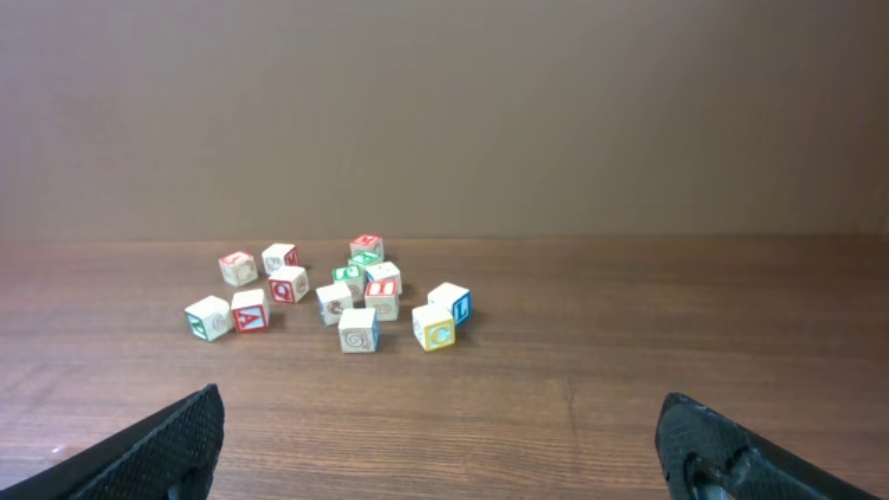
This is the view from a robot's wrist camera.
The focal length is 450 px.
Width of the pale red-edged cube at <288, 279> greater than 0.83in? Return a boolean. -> true
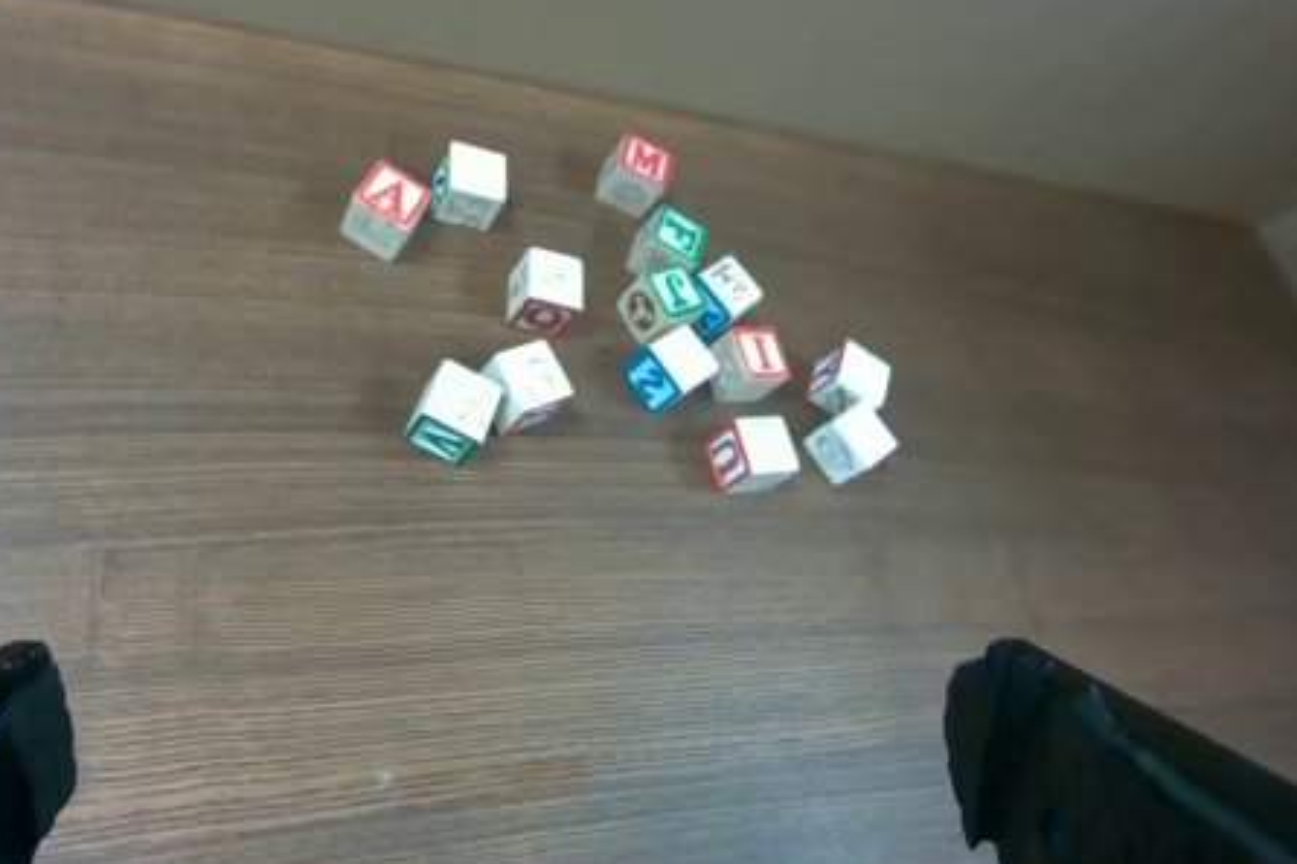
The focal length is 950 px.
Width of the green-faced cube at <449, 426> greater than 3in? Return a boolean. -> false
